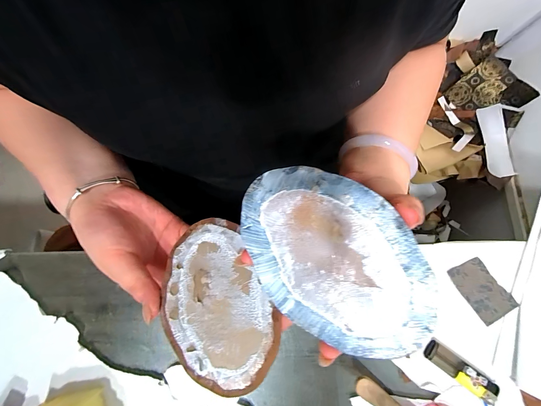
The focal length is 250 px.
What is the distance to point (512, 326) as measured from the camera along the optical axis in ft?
0.956

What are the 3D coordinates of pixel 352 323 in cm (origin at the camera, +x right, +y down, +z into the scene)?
(4.8, 7.0, 14.5)

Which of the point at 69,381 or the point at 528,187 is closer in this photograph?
the point at 69,381

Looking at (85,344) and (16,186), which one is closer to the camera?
(85,344)

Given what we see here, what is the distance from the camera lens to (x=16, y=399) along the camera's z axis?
28.5 centimetres

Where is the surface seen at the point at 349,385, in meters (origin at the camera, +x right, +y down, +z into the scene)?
(0.091, 0.209, 0.286)

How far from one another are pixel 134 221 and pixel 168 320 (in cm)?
10.3

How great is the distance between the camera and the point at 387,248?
13.7cm

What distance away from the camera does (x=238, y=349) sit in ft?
0.588

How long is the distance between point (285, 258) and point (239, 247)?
0.061 meters

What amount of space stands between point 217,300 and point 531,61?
0.898 meters

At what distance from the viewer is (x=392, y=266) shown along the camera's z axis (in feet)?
0.450

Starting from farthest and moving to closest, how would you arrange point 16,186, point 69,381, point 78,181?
point 16,186
point 69,381
point 78,181

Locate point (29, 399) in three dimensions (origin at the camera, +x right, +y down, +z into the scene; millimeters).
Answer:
(-271, 221, 284)

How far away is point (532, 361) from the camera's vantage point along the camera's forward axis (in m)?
0.306

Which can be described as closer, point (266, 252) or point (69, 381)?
point (266, 252)

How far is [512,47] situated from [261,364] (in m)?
0.941

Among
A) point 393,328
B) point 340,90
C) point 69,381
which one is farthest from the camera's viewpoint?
point 69,381

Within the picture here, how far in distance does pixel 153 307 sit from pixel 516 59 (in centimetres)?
95.9

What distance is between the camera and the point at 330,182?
0.149 m

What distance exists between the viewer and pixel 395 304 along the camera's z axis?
5.38 inches

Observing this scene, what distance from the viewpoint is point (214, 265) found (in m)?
0.204

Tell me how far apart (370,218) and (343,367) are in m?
0.237
